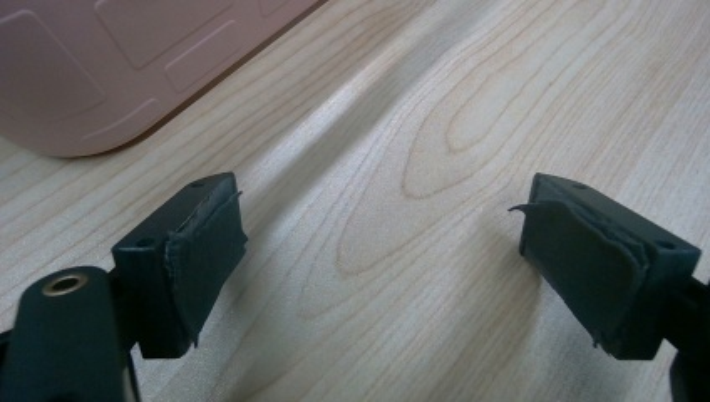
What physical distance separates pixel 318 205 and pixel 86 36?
0.226 ft

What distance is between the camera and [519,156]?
0.378ft

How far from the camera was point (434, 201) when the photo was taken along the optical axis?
0.108 m

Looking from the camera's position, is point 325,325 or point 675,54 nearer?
point 325,325

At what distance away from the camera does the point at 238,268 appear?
0.327 ft

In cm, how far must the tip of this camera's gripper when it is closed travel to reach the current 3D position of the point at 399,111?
3.4

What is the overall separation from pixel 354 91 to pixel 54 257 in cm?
10.2

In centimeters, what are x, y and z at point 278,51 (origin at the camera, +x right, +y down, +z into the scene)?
(-2.8, -5.5, 13.2)

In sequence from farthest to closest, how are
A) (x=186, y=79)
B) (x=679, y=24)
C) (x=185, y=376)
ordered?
(x=679, y=24) → (x=186, y=79) → (x=185, y=376)

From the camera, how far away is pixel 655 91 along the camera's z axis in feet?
0.415

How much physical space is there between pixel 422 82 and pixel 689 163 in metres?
0.088

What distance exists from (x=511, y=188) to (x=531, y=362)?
0.160 ft

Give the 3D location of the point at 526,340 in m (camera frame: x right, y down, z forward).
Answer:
(0.044, 0.036, 0.093)

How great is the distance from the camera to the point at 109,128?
0.106 meters

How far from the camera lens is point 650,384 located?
85 mm

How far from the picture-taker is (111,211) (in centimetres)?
10.6

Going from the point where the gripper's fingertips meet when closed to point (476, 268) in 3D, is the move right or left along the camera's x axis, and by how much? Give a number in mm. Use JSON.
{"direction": "right", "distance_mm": 24}

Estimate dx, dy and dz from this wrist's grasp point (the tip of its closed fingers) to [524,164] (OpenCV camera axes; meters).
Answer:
(0.043, -0.013, 0.002)

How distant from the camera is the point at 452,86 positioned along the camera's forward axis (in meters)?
0.126

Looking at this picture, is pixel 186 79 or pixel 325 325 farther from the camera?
pixel 186 79

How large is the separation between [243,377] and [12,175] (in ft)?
0.315

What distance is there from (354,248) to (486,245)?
0.123 ft

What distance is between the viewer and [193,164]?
113mm

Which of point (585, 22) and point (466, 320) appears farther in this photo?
point (585, 22)

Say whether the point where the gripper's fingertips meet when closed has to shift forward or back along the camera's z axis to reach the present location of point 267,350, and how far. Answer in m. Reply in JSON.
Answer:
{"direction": "back", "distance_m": 0.020}

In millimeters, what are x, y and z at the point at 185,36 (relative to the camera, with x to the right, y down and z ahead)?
(-48, -47, 103)

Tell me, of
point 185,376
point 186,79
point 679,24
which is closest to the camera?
point 185,376
